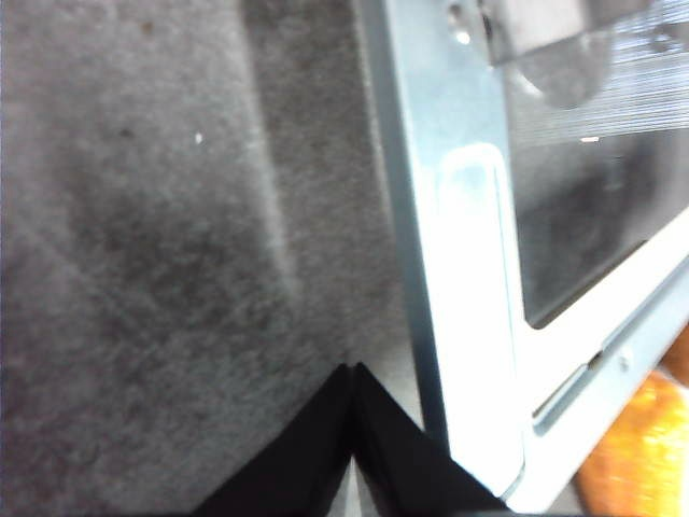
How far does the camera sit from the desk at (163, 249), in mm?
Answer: roughly 96 mm
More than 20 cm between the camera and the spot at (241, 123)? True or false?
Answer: false
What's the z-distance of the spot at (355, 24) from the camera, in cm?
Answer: roughly 12.6 cm
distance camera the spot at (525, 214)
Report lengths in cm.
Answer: roughly 18.3 cm
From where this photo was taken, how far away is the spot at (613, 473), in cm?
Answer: roughly 20.4 cm
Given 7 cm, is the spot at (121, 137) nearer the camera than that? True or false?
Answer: false
